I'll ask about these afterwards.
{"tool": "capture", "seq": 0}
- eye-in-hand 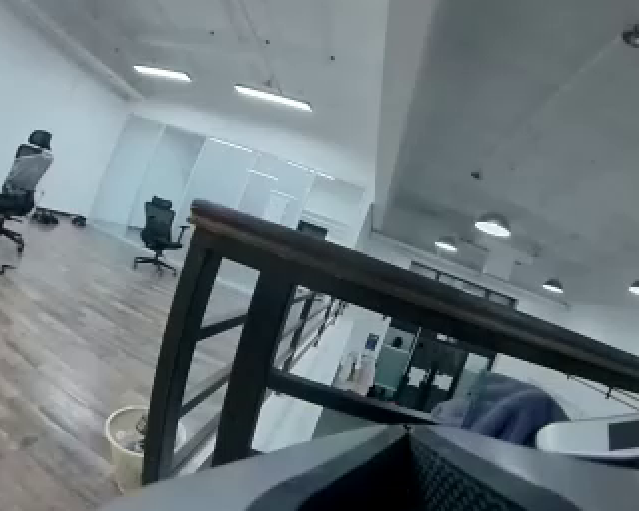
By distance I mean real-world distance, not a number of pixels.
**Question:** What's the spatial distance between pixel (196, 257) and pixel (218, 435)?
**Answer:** approximately 13.3 inches

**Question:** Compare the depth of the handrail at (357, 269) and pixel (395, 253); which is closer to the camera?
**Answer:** the handrail at (357, 269)

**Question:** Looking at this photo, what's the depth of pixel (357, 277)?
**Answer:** approximately 19.8 inches

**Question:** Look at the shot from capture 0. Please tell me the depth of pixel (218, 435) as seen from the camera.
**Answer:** approximately 21.4 inches

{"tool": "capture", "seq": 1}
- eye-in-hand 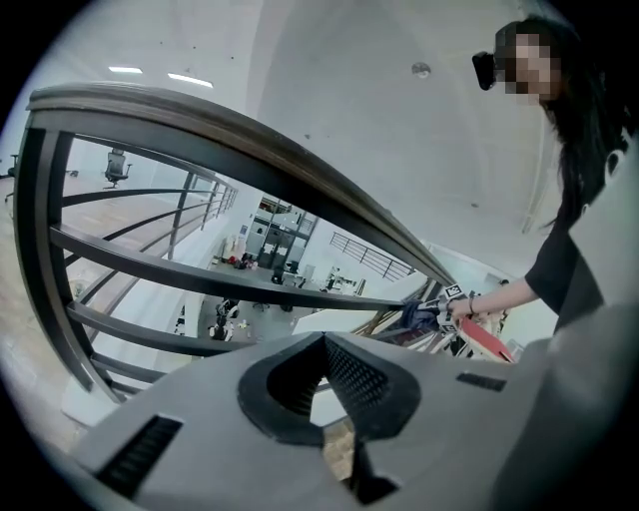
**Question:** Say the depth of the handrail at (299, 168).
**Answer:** approximately 7.8 inches

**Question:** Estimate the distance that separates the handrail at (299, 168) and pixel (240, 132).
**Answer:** approximately 3.6 inches

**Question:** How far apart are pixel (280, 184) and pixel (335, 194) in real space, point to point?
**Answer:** approximately 3.5 inches

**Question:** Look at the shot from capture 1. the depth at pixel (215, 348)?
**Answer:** approximately 11.0 inches

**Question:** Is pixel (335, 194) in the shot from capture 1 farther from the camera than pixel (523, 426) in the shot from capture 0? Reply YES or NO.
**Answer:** YES

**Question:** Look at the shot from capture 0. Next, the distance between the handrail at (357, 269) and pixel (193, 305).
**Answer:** approximately 12.4 inches

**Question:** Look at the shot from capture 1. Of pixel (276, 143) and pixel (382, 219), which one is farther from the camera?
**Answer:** pixel (382, 219)

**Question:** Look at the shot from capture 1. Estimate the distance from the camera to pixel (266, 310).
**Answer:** approximately 211.9 inches

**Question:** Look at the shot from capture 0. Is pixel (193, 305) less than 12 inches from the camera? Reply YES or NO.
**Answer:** NO

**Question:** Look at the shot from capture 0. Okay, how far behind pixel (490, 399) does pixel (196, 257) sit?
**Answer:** approximately 14.6 inches

